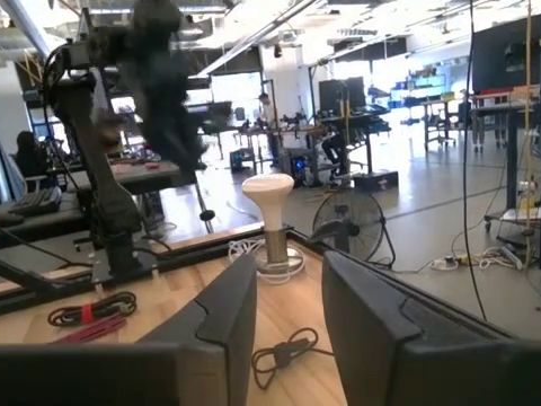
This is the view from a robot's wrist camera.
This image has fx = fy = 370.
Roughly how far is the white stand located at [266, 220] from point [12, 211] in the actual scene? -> 0.90 m
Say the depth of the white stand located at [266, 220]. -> 0.66 m
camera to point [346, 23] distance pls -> 5.37 m
